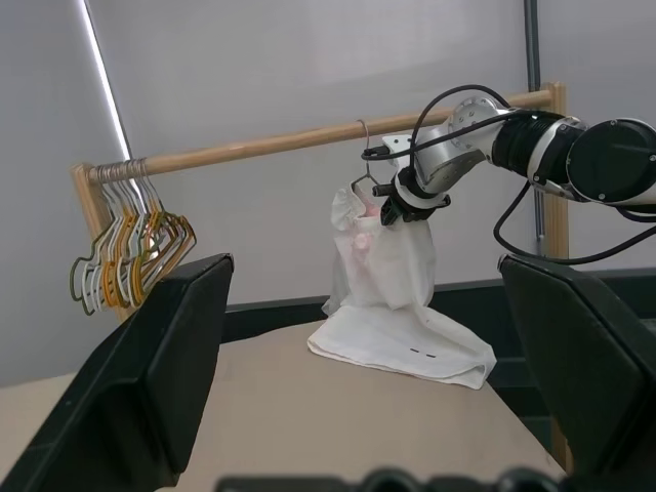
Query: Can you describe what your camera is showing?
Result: A robot arm holds a white garment near a hanger on a wooden rail, with more hangers bunched at the left and a beige table below, seen between two dark gripper fingers.
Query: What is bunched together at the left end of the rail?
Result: It is a cluster of clothes hangers in several colours.
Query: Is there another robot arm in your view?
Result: Yes, on the right side.
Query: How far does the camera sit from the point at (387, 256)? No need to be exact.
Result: Roughly 60 cm
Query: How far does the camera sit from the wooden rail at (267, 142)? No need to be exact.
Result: Roughly 60 cm
